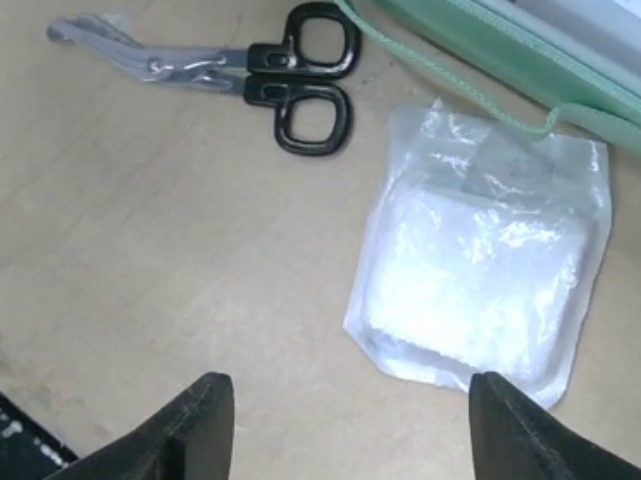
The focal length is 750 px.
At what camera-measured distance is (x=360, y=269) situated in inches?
12.57

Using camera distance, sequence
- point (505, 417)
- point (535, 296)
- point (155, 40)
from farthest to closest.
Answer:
point (155, 40)
point (535, 296)
point (505, 417)

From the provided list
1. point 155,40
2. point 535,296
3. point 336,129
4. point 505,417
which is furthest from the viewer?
point 155,40

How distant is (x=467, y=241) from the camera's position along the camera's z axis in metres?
0.294

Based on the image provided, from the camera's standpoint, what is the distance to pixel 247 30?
33.3cm

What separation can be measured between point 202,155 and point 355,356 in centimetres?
11.2

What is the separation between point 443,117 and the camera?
1.013ft

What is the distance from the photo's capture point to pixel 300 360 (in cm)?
33.0

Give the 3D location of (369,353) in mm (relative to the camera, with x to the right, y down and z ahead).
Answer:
(21, 49, 319)

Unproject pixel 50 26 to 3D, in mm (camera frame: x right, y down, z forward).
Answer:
(-121, -96, 354)

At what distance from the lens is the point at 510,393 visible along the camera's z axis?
0.412 ft

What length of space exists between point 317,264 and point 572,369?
11.6 cm

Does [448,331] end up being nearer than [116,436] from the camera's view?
Yes

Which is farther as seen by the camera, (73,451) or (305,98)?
(73,451)

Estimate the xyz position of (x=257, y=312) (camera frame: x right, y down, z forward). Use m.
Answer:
(-0.028, 0.033, 0.335)

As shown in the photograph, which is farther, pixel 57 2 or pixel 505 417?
pixel 57 2

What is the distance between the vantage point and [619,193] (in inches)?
11.49

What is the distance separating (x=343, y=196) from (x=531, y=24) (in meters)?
0.121

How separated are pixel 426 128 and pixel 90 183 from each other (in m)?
0.158

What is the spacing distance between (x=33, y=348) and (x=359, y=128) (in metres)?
0.191

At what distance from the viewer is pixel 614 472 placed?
8.9cm

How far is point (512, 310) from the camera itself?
0.947ft

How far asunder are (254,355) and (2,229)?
0.140 m
